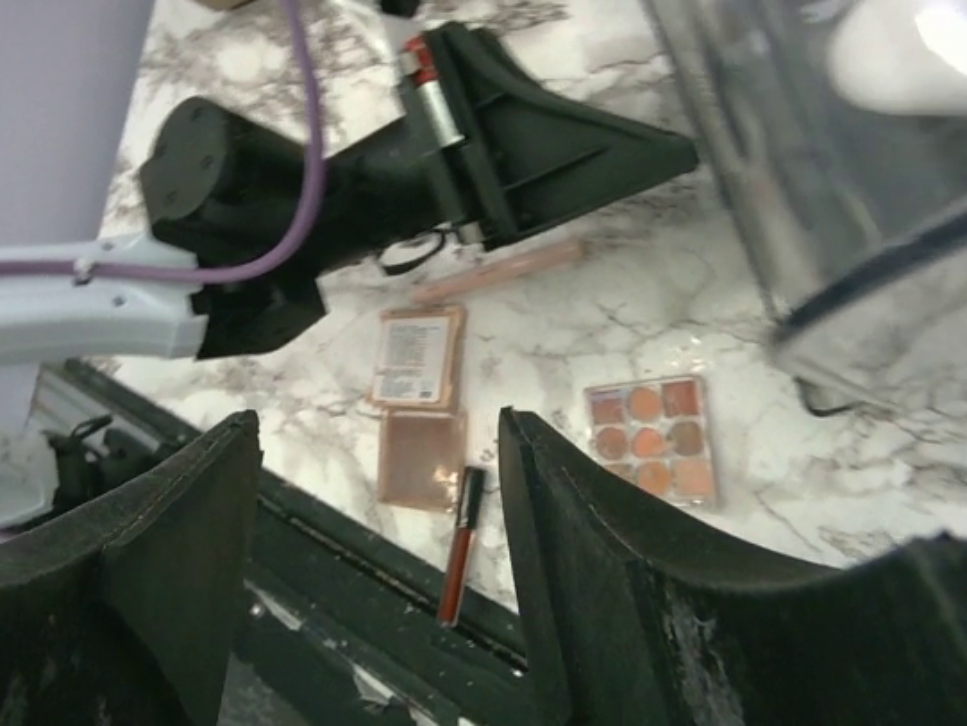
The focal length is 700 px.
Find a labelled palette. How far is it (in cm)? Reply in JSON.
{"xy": [419, 356], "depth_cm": 48.0}
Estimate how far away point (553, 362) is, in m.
0.44
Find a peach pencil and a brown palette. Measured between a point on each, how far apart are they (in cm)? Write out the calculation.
Peach pencil: at (503, 270), depth ≈ 46.0 cm
Brown palette: at (422, 460), depth ≈ 47.7 cm
Offset in the image plane ≈ 13.8 cm
Depth offset = 47.7 - 46.0 = 1.7 cm
Total distance = √(offset in the image plane² + depth offset²) = √(13.8² + 1.7²) = 13.9 cm
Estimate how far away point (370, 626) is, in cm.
49.9
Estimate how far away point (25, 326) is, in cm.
33.2
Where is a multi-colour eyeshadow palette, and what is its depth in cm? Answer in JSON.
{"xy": [651, 433], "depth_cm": 38.7}
